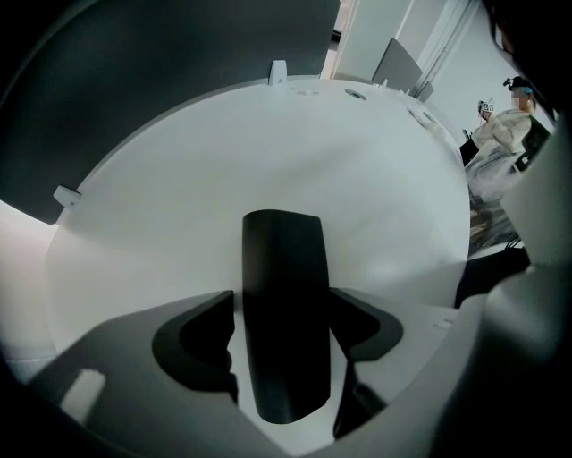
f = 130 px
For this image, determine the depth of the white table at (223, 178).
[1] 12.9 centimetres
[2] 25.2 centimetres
[1] 12.9 centimetres
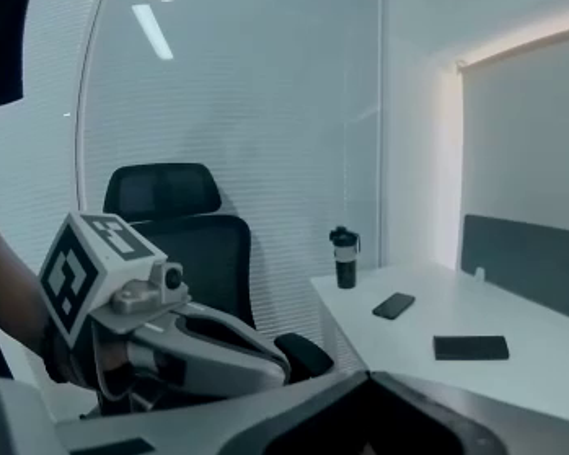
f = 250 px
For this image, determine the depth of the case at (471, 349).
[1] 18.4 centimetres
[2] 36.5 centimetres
[2] 36.5 centimetres
